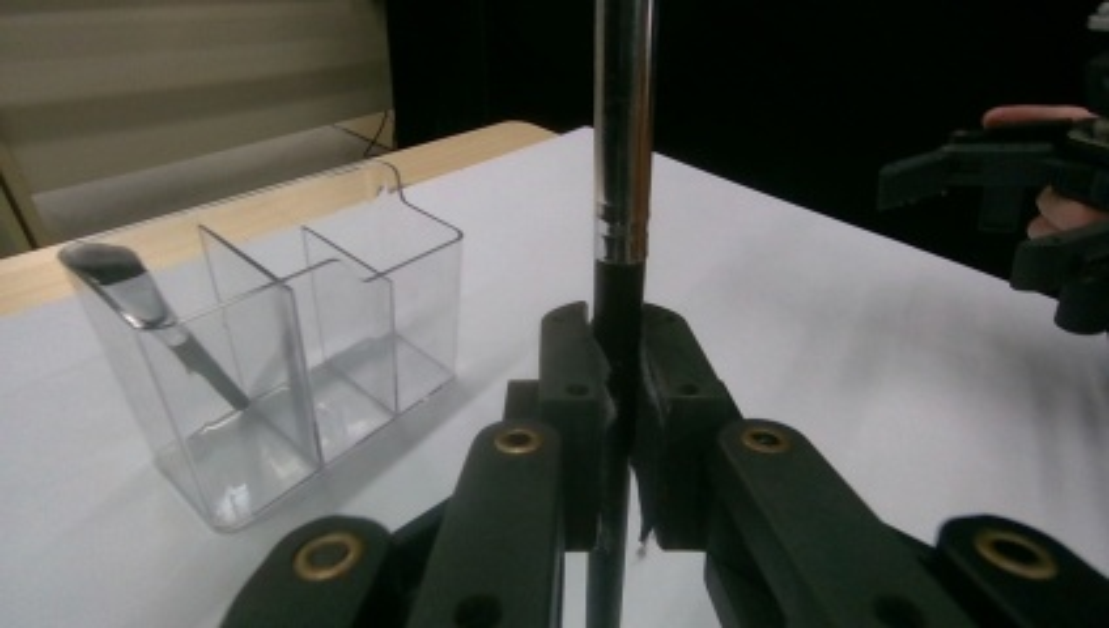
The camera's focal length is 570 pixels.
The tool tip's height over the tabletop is 14 cm.
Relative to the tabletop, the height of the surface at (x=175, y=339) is 9 cm.
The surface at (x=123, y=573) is 0 cm above the tabletop.
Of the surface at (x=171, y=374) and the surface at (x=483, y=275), the surface at (x=171, y=374) is higher.
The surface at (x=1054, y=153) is 14 cm above the tabletop.
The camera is 21 cm above the tabletop.
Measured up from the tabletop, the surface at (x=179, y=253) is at 9 cm.
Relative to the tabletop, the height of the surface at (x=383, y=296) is 7 cm.
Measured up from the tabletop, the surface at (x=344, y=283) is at 9 cm.
